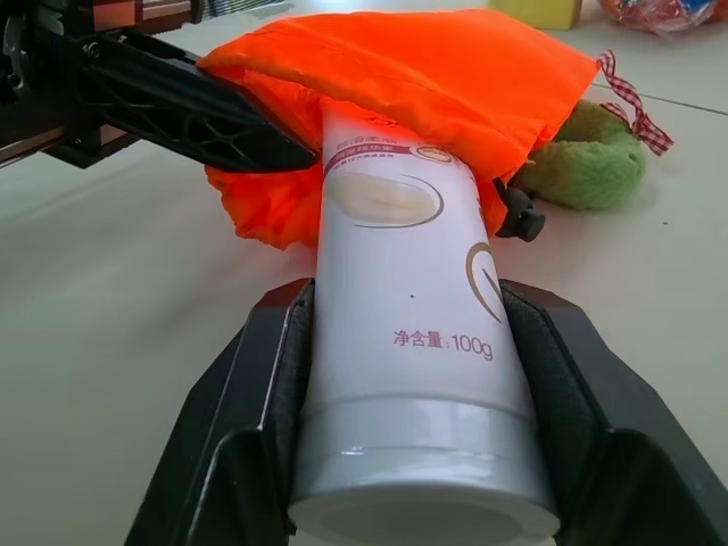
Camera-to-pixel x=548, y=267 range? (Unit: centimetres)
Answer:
15.4 cm
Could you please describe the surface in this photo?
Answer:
It is a smooth, pale, off-white surface with a thin dark line across it.
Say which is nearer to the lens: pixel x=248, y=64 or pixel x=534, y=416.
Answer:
pixel x=534, y=416
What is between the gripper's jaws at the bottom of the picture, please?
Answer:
A white tube with printed labelling
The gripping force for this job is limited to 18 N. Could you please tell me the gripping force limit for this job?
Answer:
18 N
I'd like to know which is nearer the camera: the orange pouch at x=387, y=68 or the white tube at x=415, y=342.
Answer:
the white tube
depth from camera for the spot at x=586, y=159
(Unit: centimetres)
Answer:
17.0 cm
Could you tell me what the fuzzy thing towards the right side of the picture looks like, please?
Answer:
It looks like part of a green plush item, with a red-and-white checked ribbon beside it.
